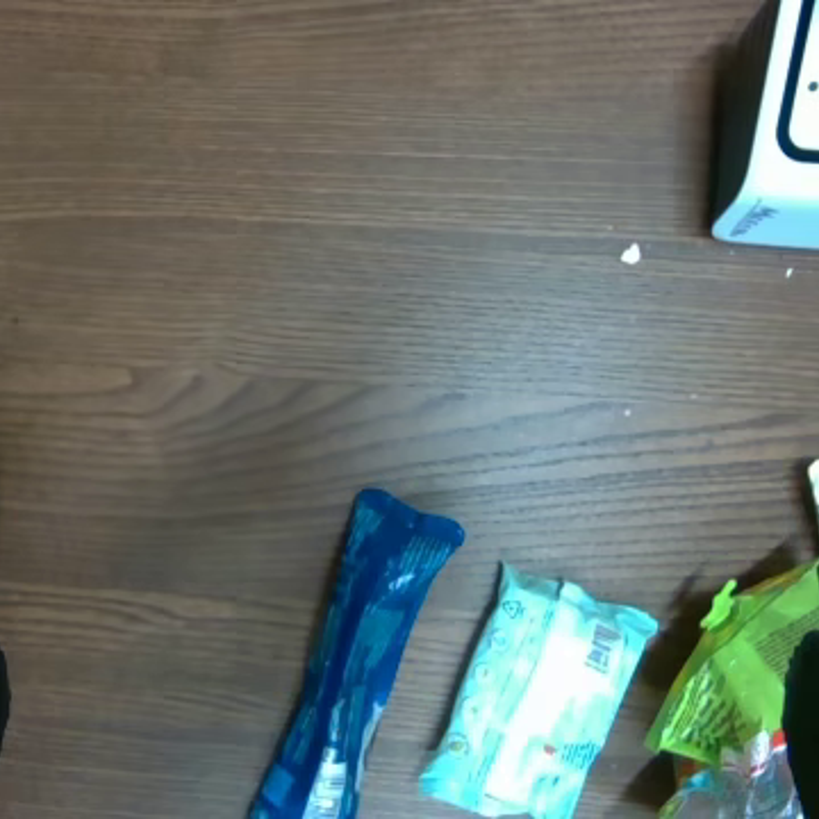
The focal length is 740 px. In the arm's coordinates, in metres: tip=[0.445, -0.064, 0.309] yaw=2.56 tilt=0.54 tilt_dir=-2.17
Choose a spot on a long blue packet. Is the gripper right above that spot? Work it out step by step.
Long blue packet: at (406, 542)
Spot straight below the gripper: (375, 525)
Offset right in the picture: about 0.016 m
Offset up in the picture: about -0.008 m
Picture right, in the arm's axes = (cos(yaw), sin(yaw)) = (cos(2.56), sin(2.56)) = (-0.836, 0.549)
Picture up, in the arm's axes = (-sin(yaw), cos(yaw)) = (-0.549, -0.836)
Move = offset right * picture right + offset up * picture up = 0.016 * (-0.836, 0.549) + (-0.008) * (-0.549, -0.836) = (-0.009, 0.015) m
New position = tip + move = (0.445, -0.064) + (-0.009, 0.015) = (0.436, -0.049) m
Length of the move = sqrt((-0.009)^2 + 0.015^2) = 0.017 m
Lined up (within 0.02 m)? 0.017 < 0.02, so yes
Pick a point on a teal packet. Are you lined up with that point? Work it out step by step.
Teal packet: at (560, 644)
Spot straight below the gripper: (375, 525)
Offset right in the picture: about 0.096 m
Offset up in the picture: about -0.059 m
Picture right, in the arm's axes = (cos(yaw), sin(yaw)) = (cos(2.56), sin(2.56)) = (-0.836, 0.549)
Picture up, in the arm's axes = (-sin(yaw), cos(yaw)) = (-0.549, -0.836)
Move = offset right * picture right + offset up * picture up = 0.096 * (-0.836, 0.549) + (-0.059) * (-0.549, -0.836) = (-0.048, 0.102) m
New position = tip + move = (0.445, -0.064) + (-0.048, 0.102) = (0.397, 0.038) m
Length of the move = sqrt((-0.048)^2 + 0.102^2) = 0.113 m
Lined up (within 0.02 m)? 0.113 >= 0.02, so no
